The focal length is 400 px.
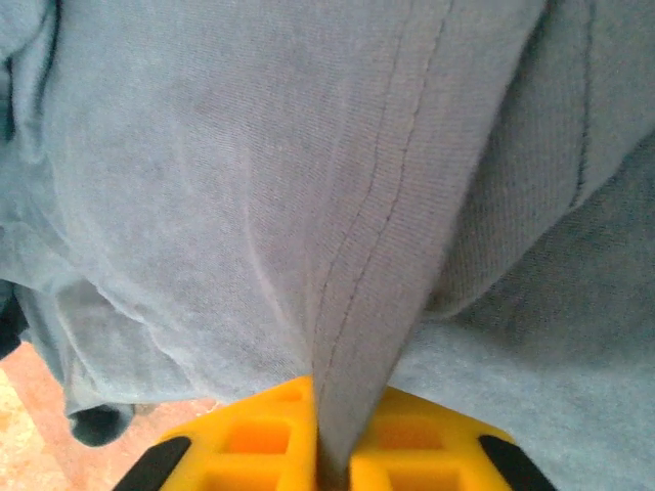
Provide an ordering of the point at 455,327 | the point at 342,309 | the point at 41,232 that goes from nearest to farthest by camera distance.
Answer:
the point at 342,309, the point at 455,327, the point at 41,232

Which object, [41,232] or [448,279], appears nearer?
[448,279]

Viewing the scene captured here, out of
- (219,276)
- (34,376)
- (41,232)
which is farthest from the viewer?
(34,376)

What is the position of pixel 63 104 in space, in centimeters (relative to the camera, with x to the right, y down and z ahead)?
(-10.5, -5.4, 15.5)

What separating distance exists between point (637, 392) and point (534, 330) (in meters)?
0.022

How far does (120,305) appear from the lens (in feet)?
0.554

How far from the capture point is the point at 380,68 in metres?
0.076

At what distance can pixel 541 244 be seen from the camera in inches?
3.20

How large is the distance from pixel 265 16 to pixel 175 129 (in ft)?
0.151

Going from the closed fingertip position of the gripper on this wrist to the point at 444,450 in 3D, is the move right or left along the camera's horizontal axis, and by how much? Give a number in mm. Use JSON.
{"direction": "right", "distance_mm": 17}

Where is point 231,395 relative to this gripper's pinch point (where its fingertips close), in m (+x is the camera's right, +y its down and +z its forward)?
(-0.036, 0.020, 0.049)

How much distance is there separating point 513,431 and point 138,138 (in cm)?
14.4

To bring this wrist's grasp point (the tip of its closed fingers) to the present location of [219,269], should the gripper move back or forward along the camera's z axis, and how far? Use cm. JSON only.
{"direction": "forward", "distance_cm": 3.6}

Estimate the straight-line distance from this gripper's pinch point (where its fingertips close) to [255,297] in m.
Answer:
0.042

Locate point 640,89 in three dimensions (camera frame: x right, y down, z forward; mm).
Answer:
(49, -24, 63)

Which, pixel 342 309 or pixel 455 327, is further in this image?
pixel 455 327

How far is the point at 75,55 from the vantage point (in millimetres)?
144

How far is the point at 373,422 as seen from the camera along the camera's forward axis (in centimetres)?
6.8

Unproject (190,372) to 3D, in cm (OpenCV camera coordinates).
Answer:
(-5.3, 5.0, 15.1)

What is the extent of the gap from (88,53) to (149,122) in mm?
39

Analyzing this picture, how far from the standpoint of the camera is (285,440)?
70 mm

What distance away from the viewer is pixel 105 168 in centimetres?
14.7

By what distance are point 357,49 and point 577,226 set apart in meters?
0.056

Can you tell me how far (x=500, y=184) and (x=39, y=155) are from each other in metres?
0.200

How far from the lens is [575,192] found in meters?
0.071

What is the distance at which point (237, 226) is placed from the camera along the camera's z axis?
11.9cm

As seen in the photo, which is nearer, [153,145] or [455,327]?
[455,327]
